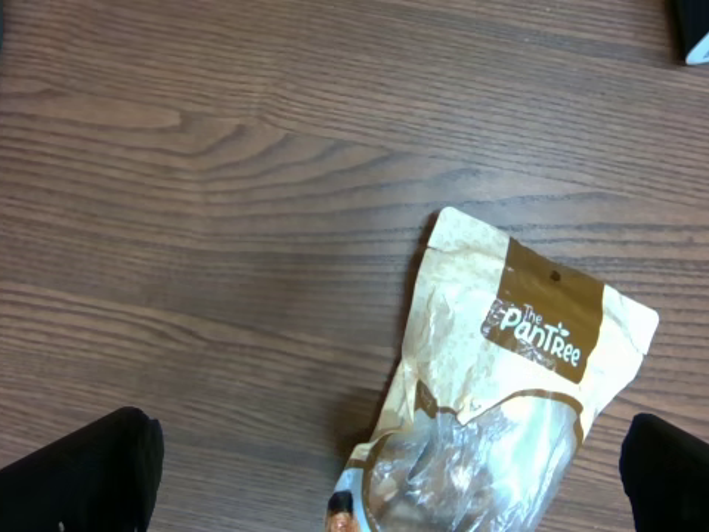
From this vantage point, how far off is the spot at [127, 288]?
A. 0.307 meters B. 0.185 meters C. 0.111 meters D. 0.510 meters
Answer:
A. 0.307 meters
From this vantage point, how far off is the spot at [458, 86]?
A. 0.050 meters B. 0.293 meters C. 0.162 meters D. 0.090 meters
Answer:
B. 0.293 meters
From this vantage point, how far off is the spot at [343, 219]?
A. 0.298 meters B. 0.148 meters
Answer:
A. 0.298 meters
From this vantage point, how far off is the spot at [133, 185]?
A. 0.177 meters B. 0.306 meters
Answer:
B. 0.306 meters
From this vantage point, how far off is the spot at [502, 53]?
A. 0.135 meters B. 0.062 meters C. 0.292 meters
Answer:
C. 0.292 meters
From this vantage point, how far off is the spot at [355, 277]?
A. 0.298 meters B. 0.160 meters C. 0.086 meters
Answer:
A. 0.298 meters
